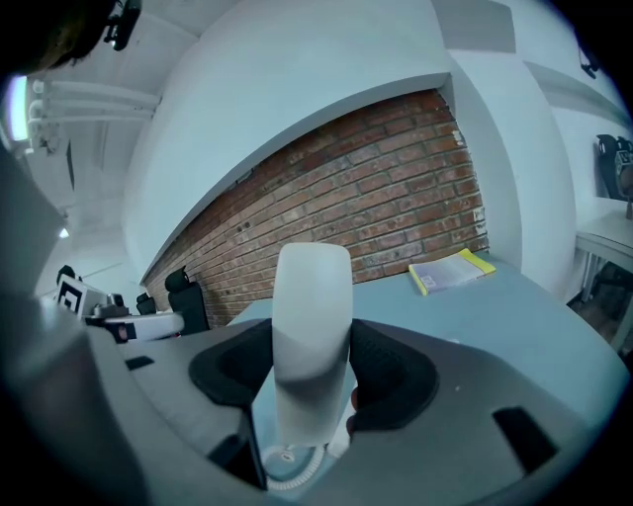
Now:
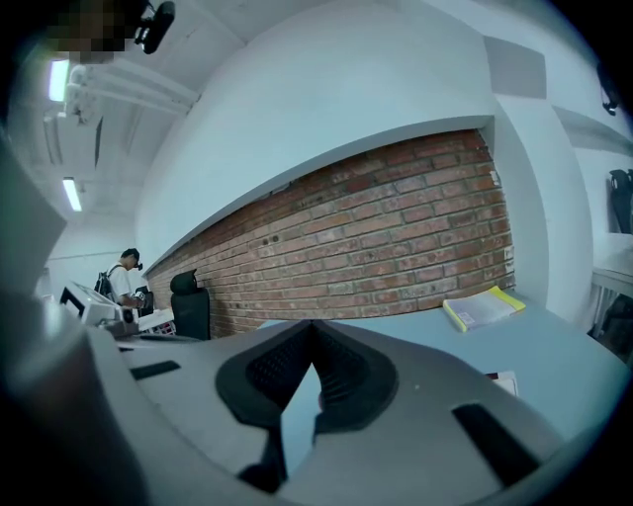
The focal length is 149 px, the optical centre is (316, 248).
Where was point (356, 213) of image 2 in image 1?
[314, 190]
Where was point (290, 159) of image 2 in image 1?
[244, 149]
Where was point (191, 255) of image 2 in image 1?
[179, 253]
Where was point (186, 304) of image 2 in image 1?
[182, 300]
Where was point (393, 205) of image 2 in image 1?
[348, 177]
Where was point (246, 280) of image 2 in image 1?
[230, 267]
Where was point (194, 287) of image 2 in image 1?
[186, 282]
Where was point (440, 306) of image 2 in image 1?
[406, 271]
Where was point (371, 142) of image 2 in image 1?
[316, 119]
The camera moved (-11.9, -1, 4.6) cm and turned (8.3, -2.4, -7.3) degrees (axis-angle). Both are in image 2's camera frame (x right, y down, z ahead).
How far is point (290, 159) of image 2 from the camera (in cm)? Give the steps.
In image 1: (244, 149)
Lens distortion: too large to triangulate
Estimated depth: about 52.8 cm
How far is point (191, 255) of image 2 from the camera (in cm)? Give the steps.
In image 1: (179, 253)
Lens distortion: too large to triangulate
Estimated depth: about 115.3 cm
